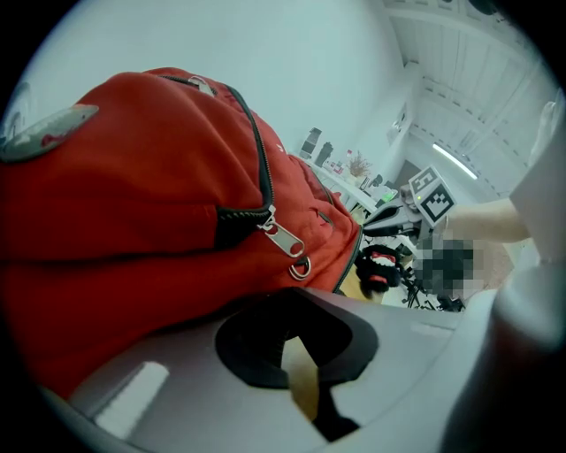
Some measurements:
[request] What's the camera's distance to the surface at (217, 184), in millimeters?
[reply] 71mm
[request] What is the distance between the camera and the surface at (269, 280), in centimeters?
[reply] 10.3cm
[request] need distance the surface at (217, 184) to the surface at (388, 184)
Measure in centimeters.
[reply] 338.8cm
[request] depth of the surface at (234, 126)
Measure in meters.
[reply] 0.091m
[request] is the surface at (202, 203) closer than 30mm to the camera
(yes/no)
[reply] no
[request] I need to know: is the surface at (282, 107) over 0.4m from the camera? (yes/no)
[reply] yes
